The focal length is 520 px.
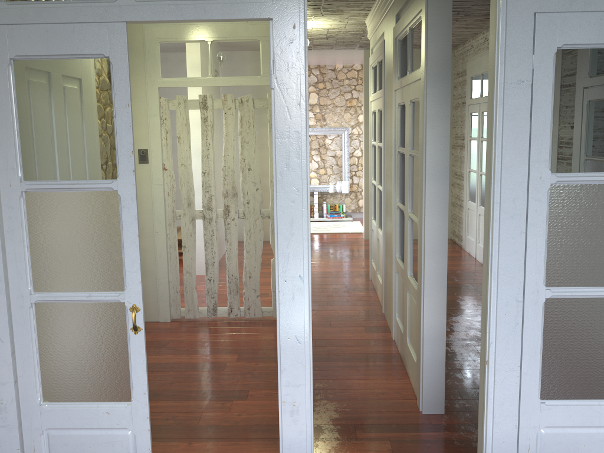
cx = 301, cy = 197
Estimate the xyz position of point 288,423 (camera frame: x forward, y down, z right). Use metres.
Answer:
(2.03, 0.88, -0.05)

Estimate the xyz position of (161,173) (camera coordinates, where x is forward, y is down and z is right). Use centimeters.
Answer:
(476, -22, -128)

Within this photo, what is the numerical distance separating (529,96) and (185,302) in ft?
12.8

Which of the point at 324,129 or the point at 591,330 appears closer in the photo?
the point at 591,330

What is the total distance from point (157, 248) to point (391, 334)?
226 centimetres

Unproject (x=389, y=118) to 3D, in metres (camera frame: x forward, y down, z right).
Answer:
(4.56, -0.69, 0.76)

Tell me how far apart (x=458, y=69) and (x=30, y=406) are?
7.24 metres

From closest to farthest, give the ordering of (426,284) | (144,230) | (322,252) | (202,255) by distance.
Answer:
(426,284), (144,230), (202,255), (322,252)

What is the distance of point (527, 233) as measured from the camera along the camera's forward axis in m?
1.92

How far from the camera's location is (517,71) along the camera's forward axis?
184 centimetres

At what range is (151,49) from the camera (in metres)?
4.62

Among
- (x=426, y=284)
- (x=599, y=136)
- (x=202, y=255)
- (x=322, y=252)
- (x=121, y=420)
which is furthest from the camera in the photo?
(x=322, y=252)

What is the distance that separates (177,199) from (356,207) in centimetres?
370

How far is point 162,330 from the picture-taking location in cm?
475

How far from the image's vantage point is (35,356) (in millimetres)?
2037

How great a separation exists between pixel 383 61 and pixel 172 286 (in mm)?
2885

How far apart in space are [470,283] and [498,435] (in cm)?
415

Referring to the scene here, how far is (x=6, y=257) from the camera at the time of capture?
198cm

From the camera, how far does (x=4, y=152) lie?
6.32ft

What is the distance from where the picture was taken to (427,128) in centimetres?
306

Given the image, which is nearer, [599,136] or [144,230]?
[599,136]

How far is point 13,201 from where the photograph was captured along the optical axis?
1950mm

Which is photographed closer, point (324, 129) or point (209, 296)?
point (209, 296)
